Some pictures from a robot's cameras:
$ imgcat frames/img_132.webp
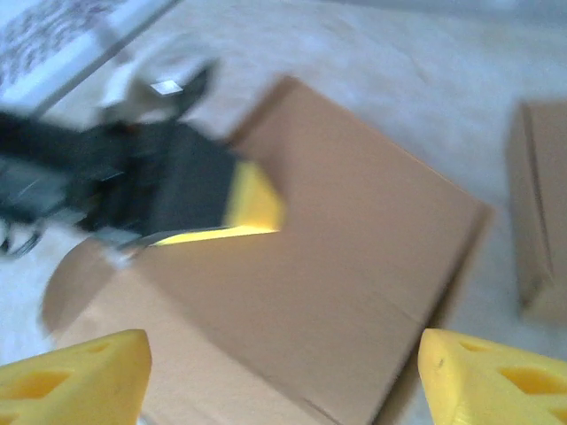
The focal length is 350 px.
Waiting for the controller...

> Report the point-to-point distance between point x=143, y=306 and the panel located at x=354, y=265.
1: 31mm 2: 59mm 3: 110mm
3
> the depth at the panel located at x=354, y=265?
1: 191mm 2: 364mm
1
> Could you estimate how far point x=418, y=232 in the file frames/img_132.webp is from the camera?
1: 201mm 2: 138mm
1
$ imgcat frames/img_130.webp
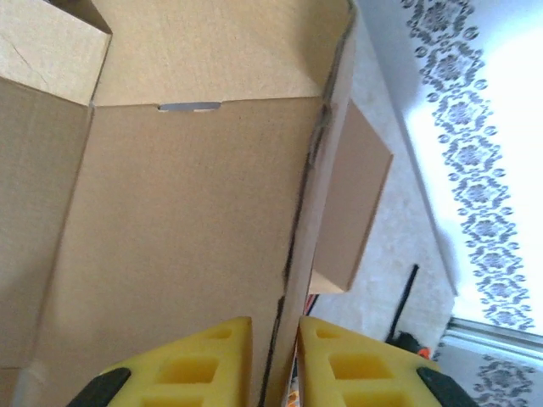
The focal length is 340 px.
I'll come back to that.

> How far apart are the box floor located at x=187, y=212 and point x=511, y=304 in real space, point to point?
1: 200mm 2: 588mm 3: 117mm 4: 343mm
2
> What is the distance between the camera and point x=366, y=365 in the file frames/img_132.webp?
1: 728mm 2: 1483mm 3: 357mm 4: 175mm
4
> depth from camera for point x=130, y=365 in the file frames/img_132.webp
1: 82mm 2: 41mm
1
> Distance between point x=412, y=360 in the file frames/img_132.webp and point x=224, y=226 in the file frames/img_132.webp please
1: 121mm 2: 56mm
1
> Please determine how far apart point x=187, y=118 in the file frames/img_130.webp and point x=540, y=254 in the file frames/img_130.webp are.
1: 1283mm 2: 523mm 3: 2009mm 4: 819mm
2
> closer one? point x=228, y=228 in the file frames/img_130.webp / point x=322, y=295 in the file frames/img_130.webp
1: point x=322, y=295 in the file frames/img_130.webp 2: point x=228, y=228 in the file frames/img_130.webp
2
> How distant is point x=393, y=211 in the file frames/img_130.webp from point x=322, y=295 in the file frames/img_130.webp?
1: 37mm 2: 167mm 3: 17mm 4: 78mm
2
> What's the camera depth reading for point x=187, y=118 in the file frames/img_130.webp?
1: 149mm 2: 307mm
1
